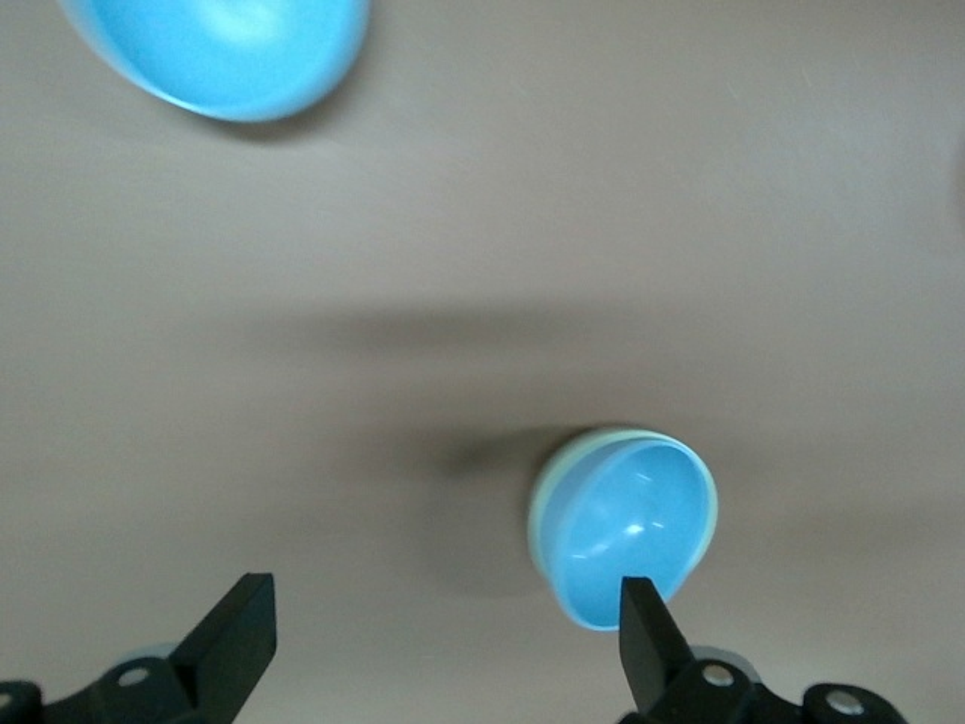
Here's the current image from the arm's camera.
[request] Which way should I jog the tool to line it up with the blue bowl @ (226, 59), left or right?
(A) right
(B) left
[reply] B
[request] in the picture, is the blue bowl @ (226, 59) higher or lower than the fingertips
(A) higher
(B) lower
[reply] A
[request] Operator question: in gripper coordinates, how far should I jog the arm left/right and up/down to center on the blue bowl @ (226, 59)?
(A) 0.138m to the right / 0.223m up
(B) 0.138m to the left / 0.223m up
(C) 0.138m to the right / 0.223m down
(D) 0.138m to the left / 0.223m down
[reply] B
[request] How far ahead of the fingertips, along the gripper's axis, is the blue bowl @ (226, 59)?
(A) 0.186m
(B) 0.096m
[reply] A
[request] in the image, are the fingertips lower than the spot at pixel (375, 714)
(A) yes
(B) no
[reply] B
